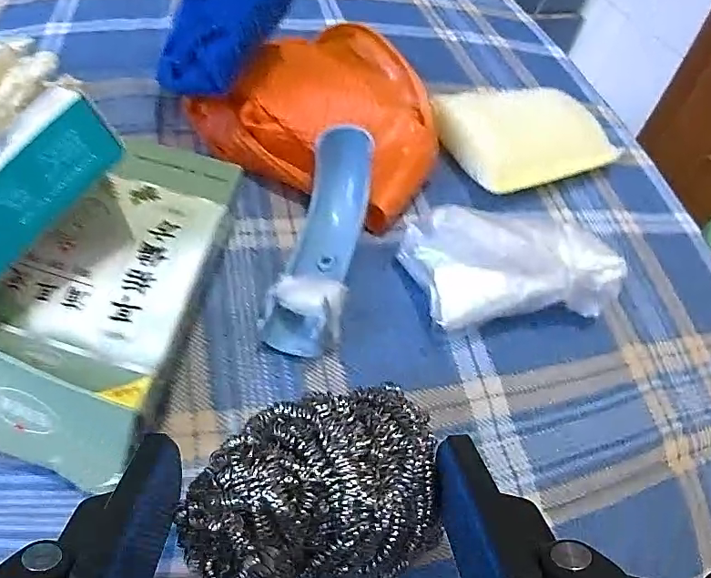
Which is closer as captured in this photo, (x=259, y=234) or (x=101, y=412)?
(x=101, y=412)

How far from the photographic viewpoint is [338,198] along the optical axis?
175 mm

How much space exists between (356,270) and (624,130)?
0.210 m

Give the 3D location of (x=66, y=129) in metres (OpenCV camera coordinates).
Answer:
(-0.061, -0.034, 0.105)

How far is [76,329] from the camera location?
12.3cm

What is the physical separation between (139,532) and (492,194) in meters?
0.185

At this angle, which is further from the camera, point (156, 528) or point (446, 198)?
point (446, 198)

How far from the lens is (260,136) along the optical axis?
0.186 meters

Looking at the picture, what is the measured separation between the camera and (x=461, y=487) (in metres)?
0.097

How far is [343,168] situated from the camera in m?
0.175

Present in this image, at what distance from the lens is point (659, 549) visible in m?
0.144

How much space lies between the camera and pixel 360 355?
165 mm

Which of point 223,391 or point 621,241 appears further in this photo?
point 621,241

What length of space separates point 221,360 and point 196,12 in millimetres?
118

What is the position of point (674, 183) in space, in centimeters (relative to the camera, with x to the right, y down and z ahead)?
(78.1, -25.8, 119.8)

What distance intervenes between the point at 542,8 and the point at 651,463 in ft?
3.968

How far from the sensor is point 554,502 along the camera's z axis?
147 millimetres
